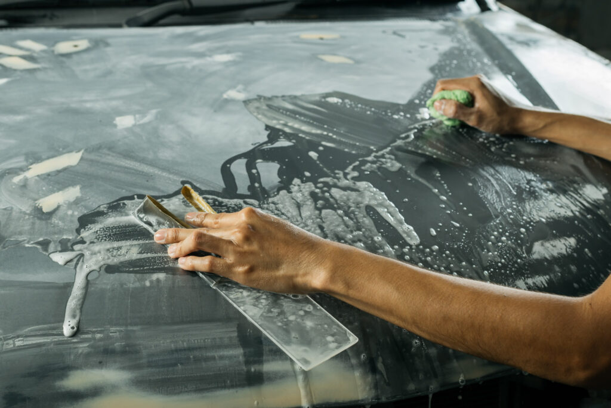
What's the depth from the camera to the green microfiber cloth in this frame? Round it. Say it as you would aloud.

One hundred twenty-four centimetres.

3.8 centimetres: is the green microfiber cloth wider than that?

Yes.

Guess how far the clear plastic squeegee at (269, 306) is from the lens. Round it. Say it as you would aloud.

Eighty-eight centimetres.

